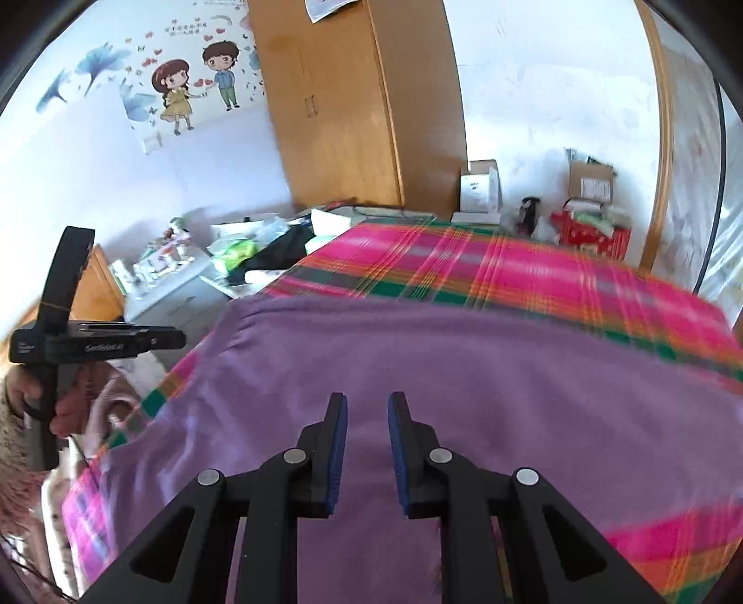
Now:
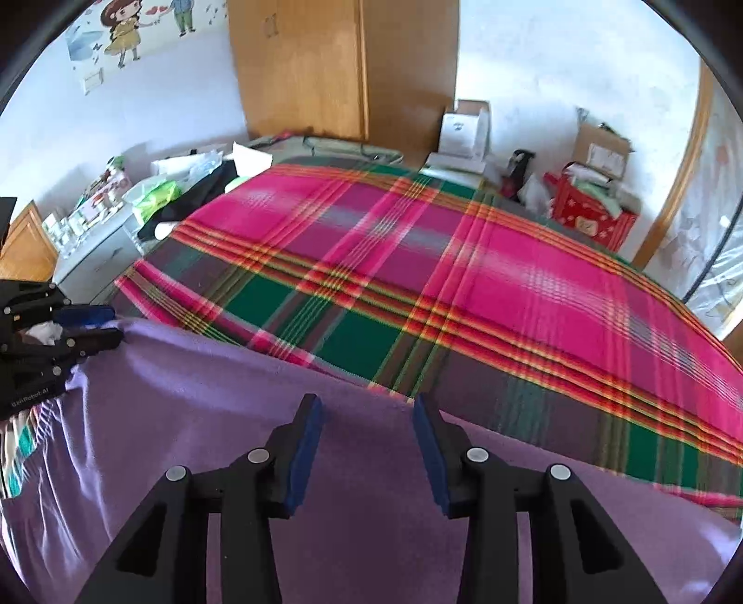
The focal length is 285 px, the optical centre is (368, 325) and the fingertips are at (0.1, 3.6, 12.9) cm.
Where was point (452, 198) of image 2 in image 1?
[480, 235]
